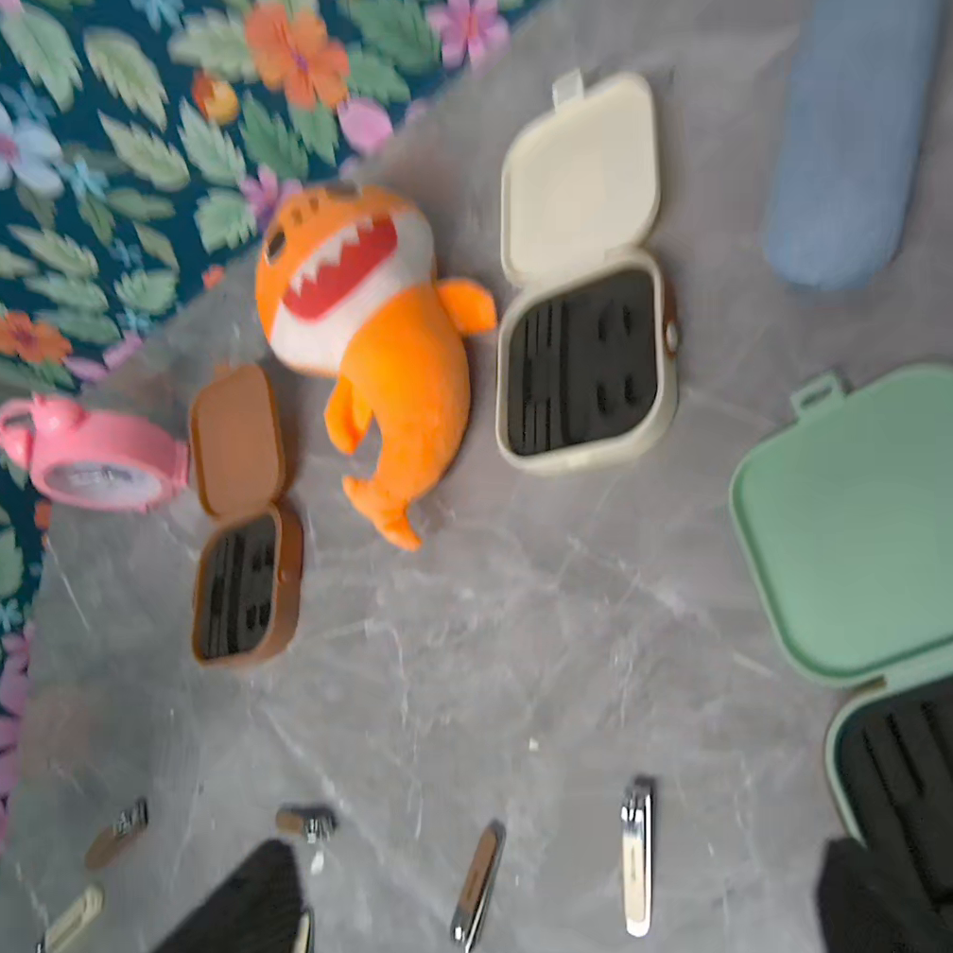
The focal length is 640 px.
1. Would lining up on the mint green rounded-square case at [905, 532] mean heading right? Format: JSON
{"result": true}
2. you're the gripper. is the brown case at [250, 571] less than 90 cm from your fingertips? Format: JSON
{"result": true}
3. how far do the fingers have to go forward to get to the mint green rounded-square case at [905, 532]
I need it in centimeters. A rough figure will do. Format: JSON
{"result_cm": 16}
